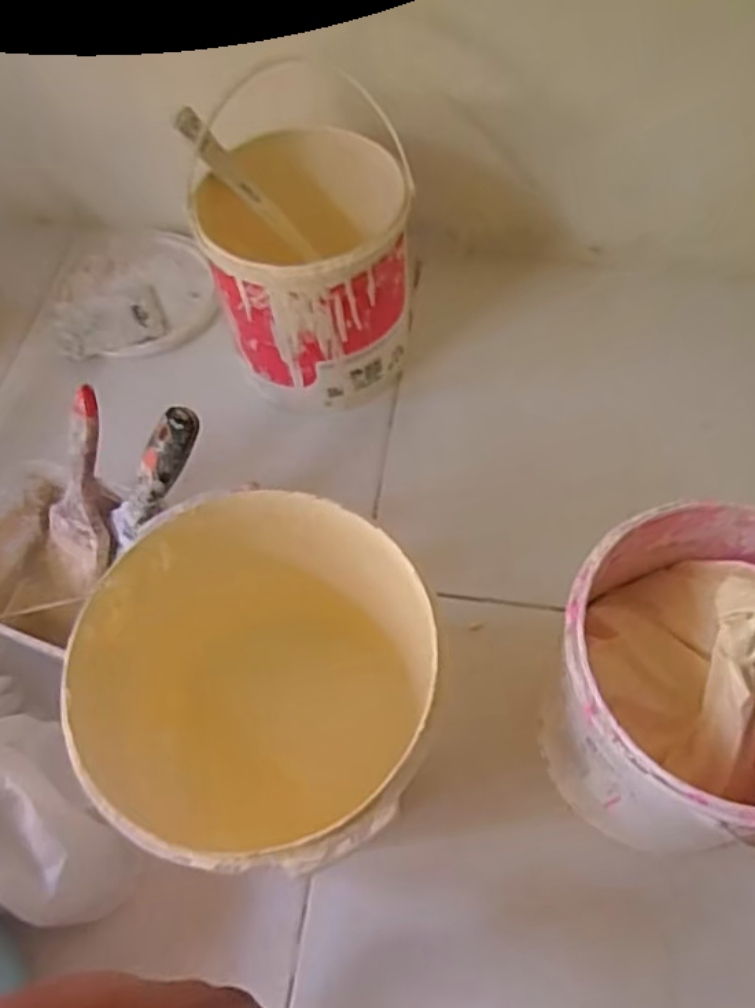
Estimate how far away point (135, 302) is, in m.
0.819
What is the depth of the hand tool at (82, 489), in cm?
61.2
